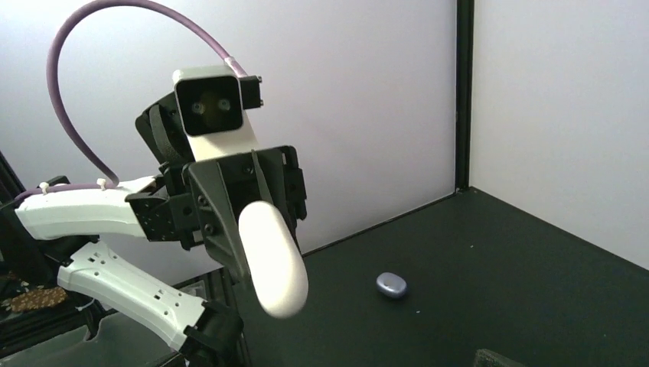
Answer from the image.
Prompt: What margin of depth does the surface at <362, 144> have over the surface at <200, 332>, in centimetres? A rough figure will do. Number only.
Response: 39

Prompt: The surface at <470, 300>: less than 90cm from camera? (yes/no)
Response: Yes.

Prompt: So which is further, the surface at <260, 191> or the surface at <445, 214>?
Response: surface at <445, 214>

